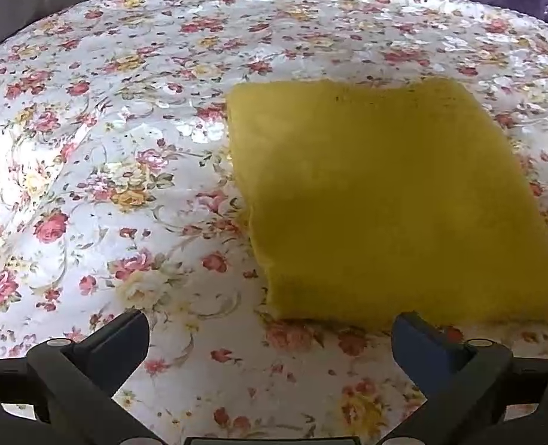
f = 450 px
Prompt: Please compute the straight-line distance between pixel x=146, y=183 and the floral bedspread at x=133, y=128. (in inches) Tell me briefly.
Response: Straight-line distance, pixel x=146, y=183 to the floral bedspread at x=133, y=128: 2.3in.

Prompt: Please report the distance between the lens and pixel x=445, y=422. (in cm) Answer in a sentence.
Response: Pixel x=445, y=422 has a depth from the camera of 6.7cm.

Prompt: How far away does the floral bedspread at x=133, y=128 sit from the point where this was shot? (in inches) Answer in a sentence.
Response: The camera sees the floral bedspread at x=133, y=128 at a depth of 13.5in.

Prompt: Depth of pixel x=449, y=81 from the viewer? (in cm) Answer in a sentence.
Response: The z-distance from the camera to pixel x=449, y=81 is 37.8cm.

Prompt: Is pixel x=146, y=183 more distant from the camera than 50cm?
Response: No.

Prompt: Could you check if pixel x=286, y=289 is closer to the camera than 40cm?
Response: Yes.

